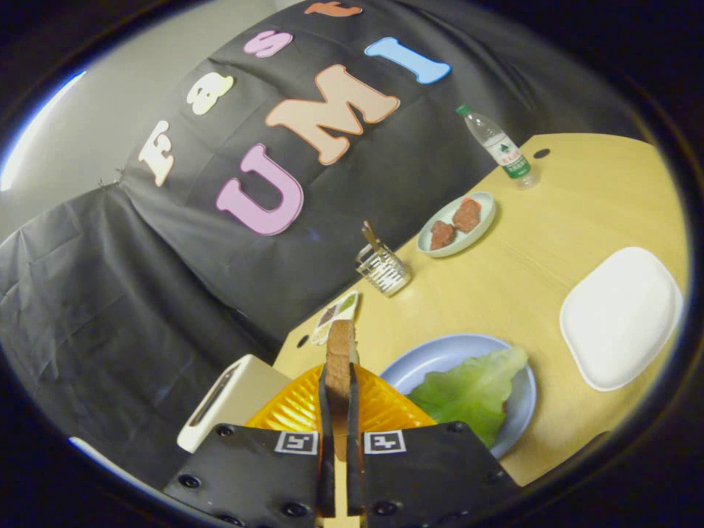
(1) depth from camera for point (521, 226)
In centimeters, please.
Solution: The camera is 33.3 cm from point (521, 226).
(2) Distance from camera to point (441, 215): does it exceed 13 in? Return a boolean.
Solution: True
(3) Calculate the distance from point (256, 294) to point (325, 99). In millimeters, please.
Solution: Approximately 862 mm.
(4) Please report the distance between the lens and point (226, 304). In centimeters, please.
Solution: Roughly 89.3 cm from the viewpoint.
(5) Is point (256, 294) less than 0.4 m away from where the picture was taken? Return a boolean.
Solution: False
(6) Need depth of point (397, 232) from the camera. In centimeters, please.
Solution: Looks like 78.7 cm.
